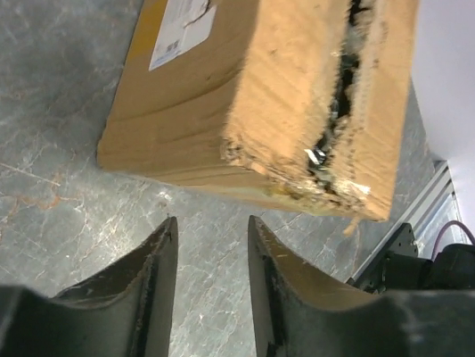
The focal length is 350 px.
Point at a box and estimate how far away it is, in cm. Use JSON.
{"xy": [262, 90], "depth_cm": 16.3}
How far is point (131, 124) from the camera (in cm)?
25.4
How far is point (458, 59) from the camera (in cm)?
59.7
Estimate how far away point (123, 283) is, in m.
0.08
